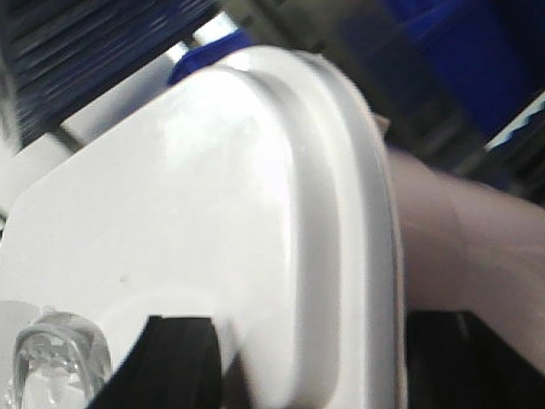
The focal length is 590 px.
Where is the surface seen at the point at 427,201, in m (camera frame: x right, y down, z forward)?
(0.041, -0.001, 0.155)

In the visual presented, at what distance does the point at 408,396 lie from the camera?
0.101m

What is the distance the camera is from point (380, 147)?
0.111 metres

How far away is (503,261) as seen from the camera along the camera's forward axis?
0.522ft

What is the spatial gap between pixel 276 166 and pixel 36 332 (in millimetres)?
132

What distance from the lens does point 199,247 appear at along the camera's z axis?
137 millimetres

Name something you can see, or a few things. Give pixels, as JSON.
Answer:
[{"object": "clear moulded bump", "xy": [48, 366]}]

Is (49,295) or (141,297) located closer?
(141,297)

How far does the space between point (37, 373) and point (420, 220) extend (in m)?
0.148

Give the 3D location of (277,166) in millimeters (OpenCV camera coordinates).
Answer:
(1, -7, 115)

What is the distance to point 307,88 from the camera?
120mm

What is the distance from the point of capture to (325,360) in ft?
0.338

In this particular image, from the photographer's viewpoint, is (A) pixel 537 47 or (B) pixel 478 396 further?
(A) pixel 537 47

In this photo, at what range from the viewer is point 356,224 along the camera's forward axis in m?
0.106

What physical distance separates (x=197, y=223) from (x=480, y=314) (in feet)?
0.245

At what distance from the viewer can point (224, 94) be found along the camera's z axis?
13.5 cm

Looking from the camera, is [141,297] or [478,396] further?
[141,297]

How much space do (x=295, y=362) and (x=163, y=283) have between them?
0.056m
